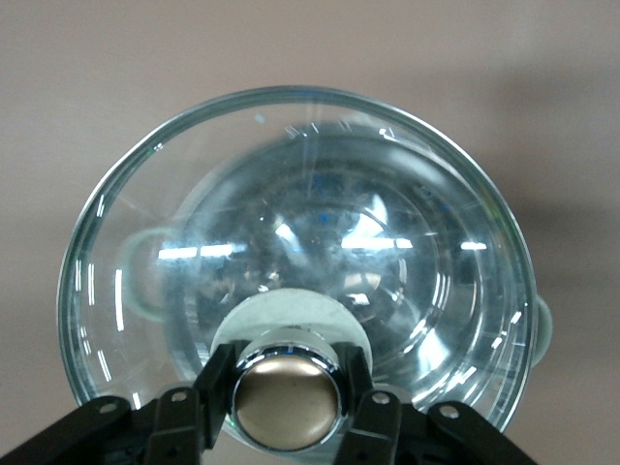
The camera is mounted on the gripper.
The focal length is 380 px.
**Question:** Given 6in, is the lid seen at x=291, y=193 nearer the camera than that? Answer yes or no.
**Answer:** no

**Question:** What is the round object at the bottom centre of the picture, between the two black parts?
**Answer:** It is a gold-coloured knob with a shiny metallic rim.

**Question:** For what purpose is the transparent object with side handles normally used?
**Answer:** Cooking or serving food.

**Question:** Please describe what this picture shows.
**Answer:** A black gripper is positioned around the gold-coloured knob of a clear glass lid, with a glass pot on a plain beige surface.

